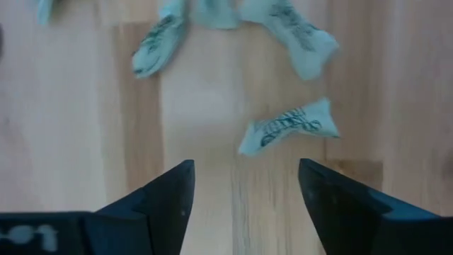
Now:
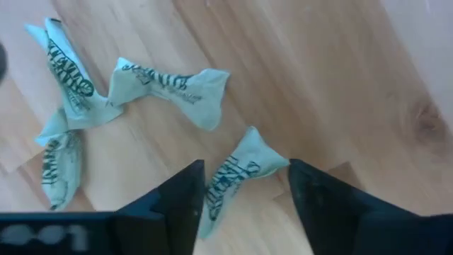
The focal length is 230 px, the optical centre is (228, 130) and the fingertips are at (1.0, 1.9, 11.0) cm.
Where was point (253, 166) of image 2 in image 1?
[316, 124]
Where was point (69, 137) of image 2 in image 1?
[182, 22]
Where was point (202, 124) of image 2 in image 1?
[301, 71]
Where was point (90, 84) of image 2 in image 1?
out of view
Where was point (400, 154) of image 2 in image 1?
[422, 177]
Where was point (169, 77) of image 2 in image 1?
[303, 19]
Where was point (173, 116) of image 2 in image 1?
[273, 53]
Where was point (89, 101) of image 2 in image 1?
[218, 2]
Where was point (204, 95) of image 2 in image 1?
[316, 50]
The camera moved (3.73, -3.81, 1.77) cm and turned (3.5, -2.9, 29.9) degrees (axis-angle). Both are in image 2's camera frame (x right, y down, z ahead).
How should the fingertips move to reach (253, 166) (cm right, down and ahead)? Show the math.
Match in image 1: (316, 124)
Lens distortion: small
Corrected for the turn = (316, 124) rotated by (-3.5, 2.9, -29.9) degrees = (317, 91)
Shift in y = 91 - 166 = -75 px
Pixels from centre = 91 - 130 = -39 px
Depth = (focal length · move down - pixels from centre · move ahead) / shift = (230 · (-3.81) - (-39) · 1.77) / (-75) = (-876.3 - (-69.03)) / (-75) = -807.27 / (-75) = 10.8 cm
Right of the camera = (x - centre x) · depth / focal length = (253 - 228) · 10.8 / 230 = 1.2 cm
Down from the camera = (y - centre y) · depth / focal length = (166 - 130) · 10.8 / 230 = 1.7 cm
From the fingertips = (right, down, depth) - fingertips = (1.2, 1.7, 10.8) - (1.0, 1.9, 11.0) = (0.2, -0.2, -0.2) cm
Between the fingers? yes
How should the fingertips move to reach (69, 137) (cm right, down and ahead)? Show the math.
Match in image 1: (182, 22)
Lens distortion: small
Corrected for the turn = (182, 22) rotated by (-3.5, 2.9, -29.9) degrees = (152, 72)
Shift in x = 152 - 69 = 83 px
Pixels from centre = 152 - 228 = -76 px
Depth = (focal length · move right - pixels from centre · move ahead) / shift = (230 · 3.73 - (-76) · 1.77) / 83 = (857.9 - (-134.52)) / 83 = 992.42 / 83 = 12.0 cm
Right of the camera = (x - centre x) · depth / focal length = (69 - 228) · 12.0 / 230 = -8.3 cm
Down from the camera = (y - centre y) · depth / focal length = (137 - 130) · 12.0 / 230 = 0.4 cm
From the fingertips = (right, down, depth) - fingertips = (-8.3, 0.4, 12.0) - (1.0, 1.9, 11.0) = (-9.3, -1.5, 1.0) cm
Between the fingers? no
